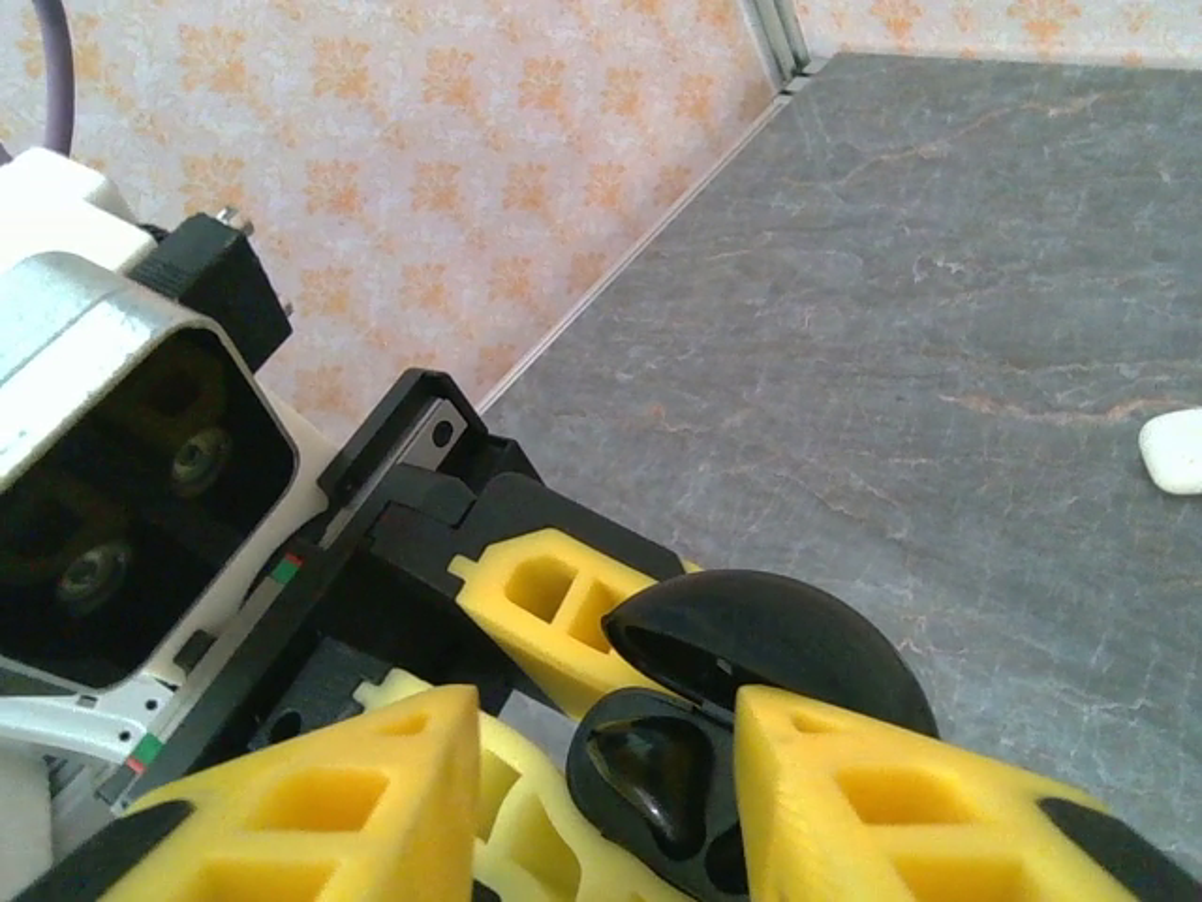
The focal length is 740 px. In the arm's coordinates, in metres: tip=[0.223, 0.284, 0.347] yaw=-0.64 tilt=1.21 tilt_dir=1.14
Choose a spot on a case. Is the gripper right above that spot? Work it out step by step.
Case: at (789, 649)
Where the gripper would land: (642, 741)
Gap right in the image ≈ 0.024 m
Gap up in the image ≈ 0.004 m
Image right, in the arm's axes = (cos(yaw), sin(yaw)) = (cos(-0.64), sin(-0.64)) = (0.802, -0.597)
Image up, in the arm's axes = (-sin(yaw), cos(yaw)) = (0.597, 0.802)
Move = gap right * image right + gap up * image up = 0.024 * (0.802, -0.597) + 0.004 * (0.597, 0.802) = (0.022, -0.011) m
Goal = tip + move = (0.223, 0.284) + (0.022, -0.011) = (0.245, 0.273) m
Distance to move = sqrt(0.022^2 + (-0.011)^2) = 0.025 m
Lined up (within 0.02 m)? 0.025 >= 0.02, so no
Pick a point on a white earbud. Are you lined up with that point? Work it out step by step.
White earbud: at (1174, 451)
Where the gripper would land: (642, 741)
Gap right in the image ≈ 0.160 m
Gap up in the image ≈ 0.206 m
Image right, in the arm's axes = (cos(yaw), sin(yaw)) = (cos(-0.64), sin(-0.64)) = (0.802, -0.597)
Image up, in the arm's axes = (-sin(yaw), cos(yaw)) = (0.597, 0.802)
Move = gap right * image right + gap up * image up = 0.160 * (0.802, -0.597) + 0.206 * (0.597, 0.802) = (0.251, 0.070) m
Goal = tip + move = (0.223, 0.284) + (0.251, 0.070) = (0.474, 0.354) m
Distance to move = sqrt(0.251^2 + 0.070^2) = 0.261 m
Lined up (within 0.02 m)? 0.261 >= 0.02, so no
